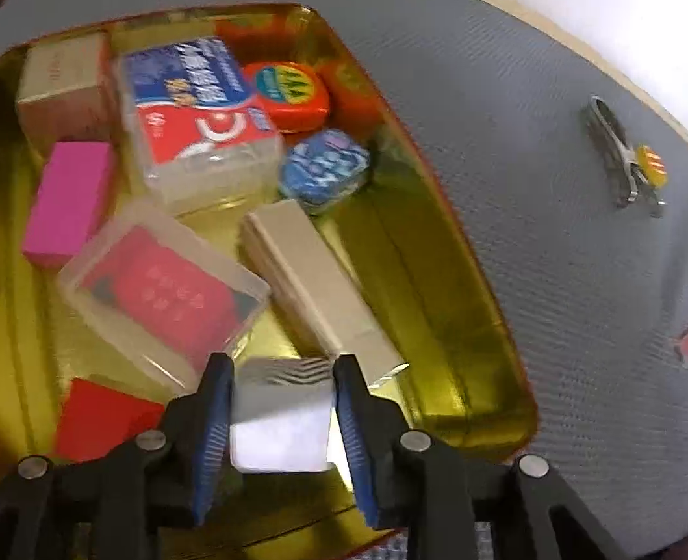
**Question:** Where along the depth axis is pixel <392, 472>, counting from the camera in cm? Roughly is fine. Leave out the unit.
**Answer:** 8

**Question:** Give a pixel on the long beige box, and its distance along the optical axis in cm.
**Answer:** <321, 291>, 16 cm

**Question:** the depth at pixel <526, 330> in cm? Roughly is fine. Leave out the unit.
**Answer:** 21

